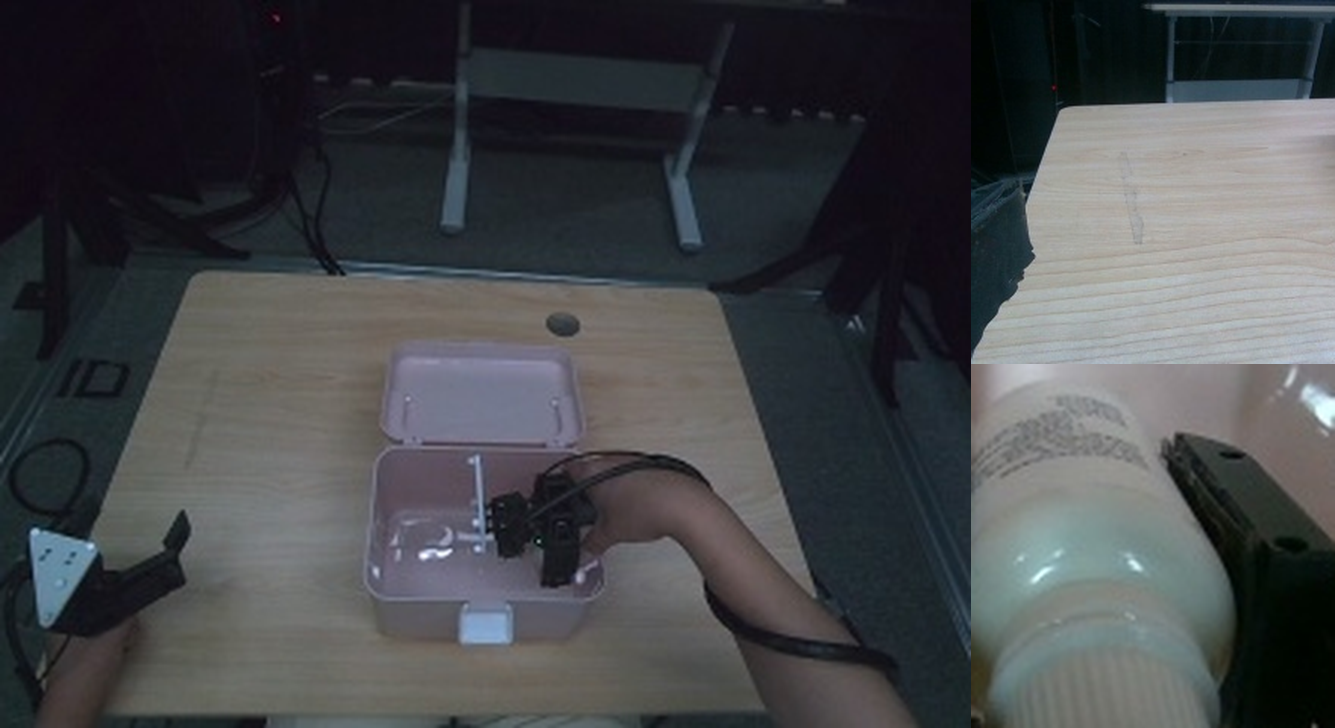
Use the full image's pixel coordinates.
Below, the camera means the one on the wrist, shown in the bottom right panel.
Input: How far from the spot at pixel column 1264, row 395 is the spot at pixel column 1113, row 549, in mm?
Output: 108 millimeters.
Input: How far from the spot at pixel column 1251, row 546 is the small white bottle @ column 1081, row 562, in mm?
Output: 19 millimeters.
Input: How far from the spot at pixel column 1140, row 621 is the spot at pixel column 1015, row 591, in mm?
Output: 13 millimeters.
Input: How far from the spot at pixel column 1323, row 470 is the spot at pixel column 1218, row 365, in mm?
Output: 38 millimeters.
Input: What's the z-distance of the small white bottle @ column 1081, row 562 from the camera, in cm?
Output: 7.1 centimeters.
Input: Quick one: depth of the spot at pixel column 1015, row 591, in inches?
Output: 2.8 inches.
